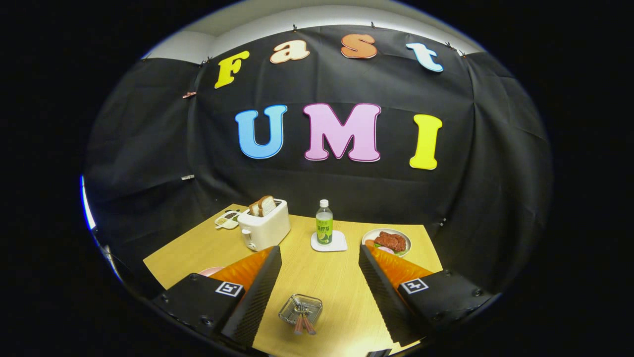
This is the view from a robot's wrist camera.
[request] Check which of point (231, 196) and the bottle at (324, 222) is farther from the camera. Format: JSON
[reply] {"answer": "point (231, 196)"}
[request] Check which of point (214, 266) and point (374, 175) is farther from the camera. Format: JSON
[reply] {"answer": "point (374, 175)"}
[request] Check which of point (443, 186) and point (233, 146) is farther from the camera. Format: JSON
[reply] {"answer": "point (233, 146)"}
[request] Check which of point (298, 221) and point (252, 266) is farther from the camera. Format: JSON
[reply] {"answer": "point (298, 221)"}
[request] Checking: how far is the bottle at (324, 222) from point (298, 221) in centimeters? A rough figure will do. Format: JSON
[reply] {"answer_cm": 29}
